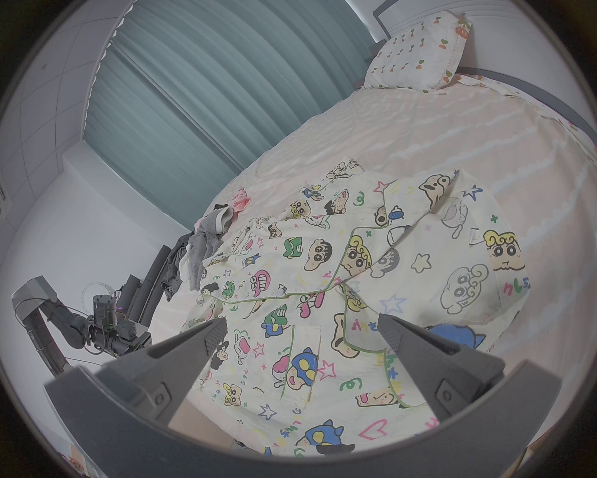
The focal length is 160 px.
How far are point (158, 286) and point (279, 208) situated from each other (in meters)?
2.451

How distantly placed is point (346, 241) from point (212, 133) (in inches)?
68.50

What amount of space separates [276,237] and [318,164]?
23.5cm

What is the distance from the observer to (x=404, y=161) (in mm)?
229

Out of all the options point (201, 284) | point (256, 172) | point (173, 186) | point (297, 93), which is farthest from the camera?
point (173, 186)

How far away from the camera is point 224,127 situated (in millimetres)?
1242

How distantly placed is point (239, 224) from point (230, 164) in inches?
53.32

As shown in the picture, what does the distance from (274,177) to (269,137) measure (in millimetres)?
1032

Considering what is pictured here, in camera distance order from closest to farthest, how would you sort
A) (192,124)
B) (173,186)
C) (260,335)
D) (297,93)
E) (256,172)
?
(260,335)
(256,172)
(297,93)
(192,124)
(173,186)

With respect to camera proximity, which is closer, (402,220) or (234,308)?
(402,220)

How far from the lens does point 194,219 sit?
2.235m

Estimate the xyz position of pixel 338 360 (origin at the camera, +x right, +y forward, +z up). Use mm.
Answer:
(40, 135, -121)

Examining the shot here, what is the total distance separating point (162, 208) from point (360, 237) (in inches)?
115.73

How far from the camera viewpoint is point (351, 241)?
18.6 cm

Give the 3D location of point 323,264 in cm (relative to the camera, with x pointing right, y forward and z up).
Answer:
(3.5, 21.5, -3.5)

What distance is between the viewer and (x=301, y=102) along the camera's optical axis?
42.67 inches

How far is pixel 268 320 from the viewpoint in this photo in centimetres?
21.6

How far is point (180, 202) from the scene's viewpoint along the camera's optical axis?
196.7 centimetres

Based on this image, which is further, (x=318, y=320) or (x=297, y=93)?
(x=297, y=93)

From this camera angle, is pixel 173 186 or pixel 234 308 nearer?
pixel 234 308

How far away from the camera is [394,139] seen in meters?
0.275

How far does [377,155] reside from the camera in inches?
11.07

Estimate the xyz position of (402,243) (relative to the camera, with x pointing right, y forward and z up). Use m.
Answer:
(0.117, 0.162, -0.005)
